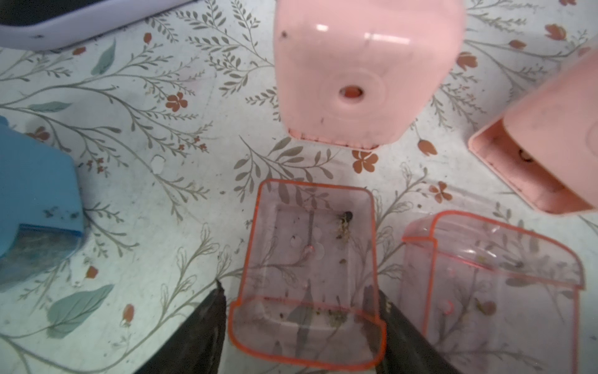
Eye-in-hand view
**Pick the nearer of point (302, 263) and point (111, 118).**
point (302, 263)

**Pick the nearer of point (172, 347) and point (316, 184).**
point (172, 347)

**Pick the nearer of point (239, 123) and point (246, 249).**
point (246, 249)

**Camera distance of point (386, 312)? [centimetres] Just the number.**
8.2

